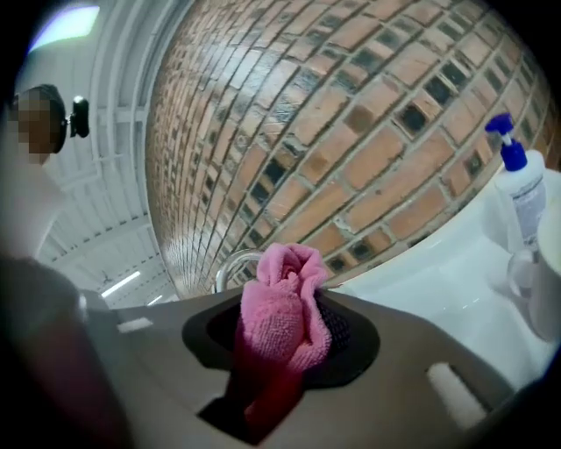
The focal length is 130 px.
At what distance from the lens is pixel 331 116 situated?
180 mm

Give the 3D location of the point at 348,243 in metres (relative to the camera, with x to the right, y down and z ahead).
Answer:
(0.132, 0.042, 0.249)

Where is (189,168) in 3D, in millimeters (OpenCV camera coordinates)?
(-370, -215, 445)

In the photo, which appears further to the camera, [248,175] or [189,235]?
[189,235]

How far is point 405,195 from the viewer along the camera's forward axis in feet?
0.548

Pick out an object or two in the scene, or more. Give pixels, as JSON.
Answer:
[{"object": "faucet", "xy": [230, 264]}, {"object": "cloth", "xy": [282, 320]}]

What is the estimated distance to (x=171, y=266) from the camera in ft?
5.852

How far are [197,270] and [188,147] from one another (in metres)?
0.838

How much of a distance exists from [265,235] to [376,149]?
1.021ft

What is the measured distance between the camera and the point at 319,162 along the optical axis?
22.2 centimetres

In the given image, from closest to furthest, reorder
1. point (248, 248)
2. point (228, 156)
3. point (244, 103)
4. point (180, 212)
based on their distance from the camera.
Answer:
point (244, 103) → point (228, 156) → point (248, 248) → point (180, 212)

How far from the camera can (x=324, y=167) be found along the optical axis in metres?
0.221

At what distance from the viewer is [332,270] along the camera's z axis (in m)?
0.290

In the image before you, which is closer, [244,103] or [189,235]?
[244,103]

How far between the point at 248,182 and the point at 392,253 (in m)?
0.355

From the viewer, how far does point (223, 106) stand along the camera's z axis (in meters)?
0.272

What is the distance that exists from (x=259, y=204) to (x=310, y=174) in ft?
0.498

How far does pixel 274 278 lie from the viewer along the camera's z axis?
8.6cm
